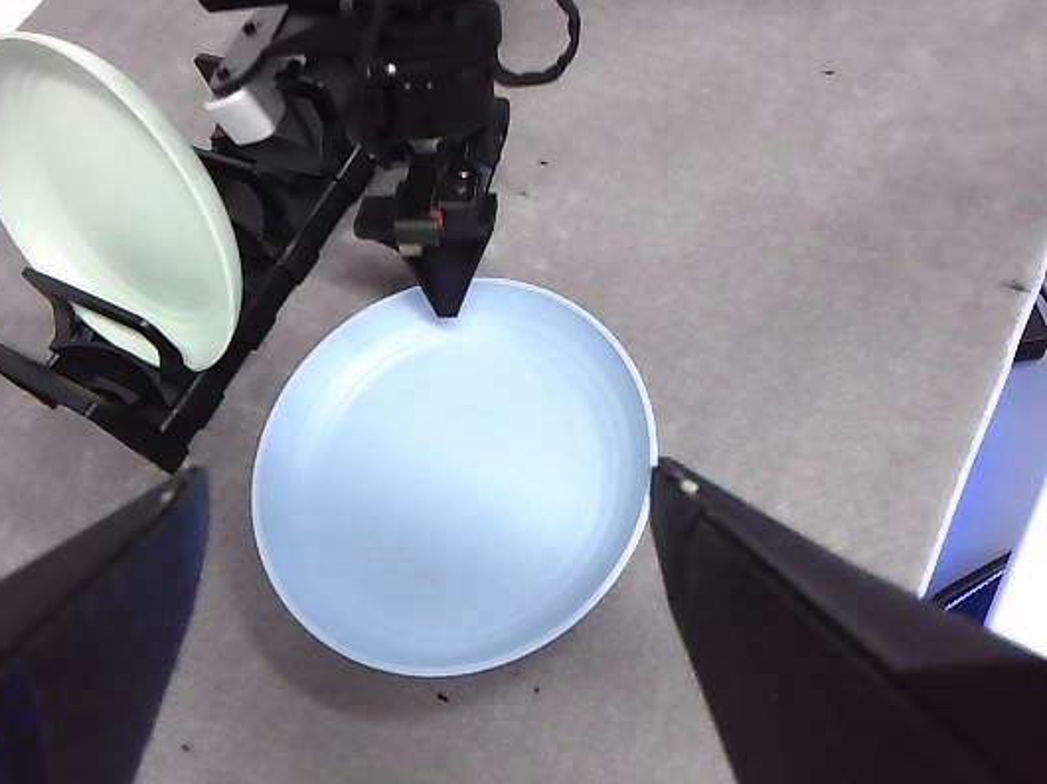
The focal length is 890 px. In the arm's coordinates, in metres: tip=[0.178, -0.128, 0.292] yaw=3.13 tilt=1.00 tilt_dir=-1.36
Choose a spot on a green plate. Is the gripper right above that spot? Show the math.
Green plate: pixel (101, 192)
Where the gripper would land: (664, 771)
Offset right in the image ≈ -0.249 m
Offset up in the image ≈ 0.282 m
Image right, in the arm's axes = (cos(yaw), sin(yaw)) = (cos(3.13), sin(3.13)) = (-1.000, 0.012)
Image up, in the arm's axes = (-sin(yaw), cos(yaw)) = (-0.012, -1.000)
Move = offset right · image right + offset up · image up = -0.249 · (-1.000, 0.012) + 0.282 · (-0.012, -1.000) = (0.246, -0.285) m
New position = tip + move = (0.178, -0.128) + (0.246, -0.285) = (0.424, -0.413) m
Distance to move = √(0.246² + (-0.285)²) = 0.376 m
Lined up (within 0.02 m)? 0.376 ≥ 0.02, so no
